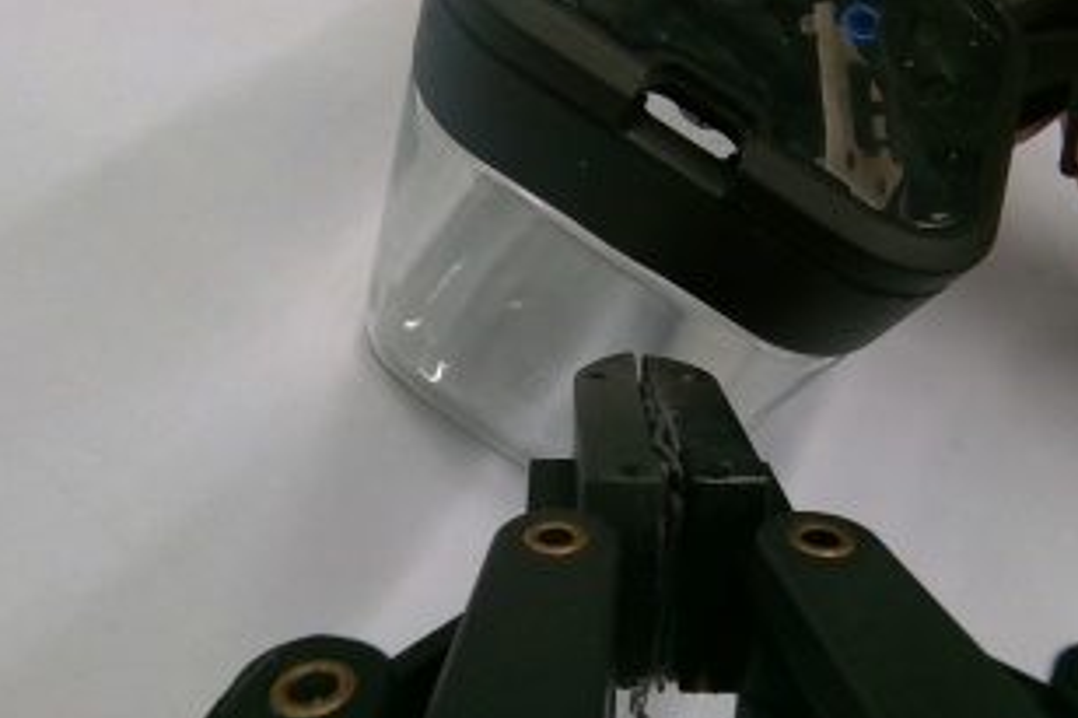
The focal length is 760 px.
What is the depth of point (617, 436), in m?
0.089
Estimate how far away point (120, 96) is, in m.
0.159
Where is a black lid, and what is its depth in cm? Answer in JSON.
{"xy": [813, 232], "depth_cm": 8.0}
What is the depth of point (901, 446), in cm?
18.5
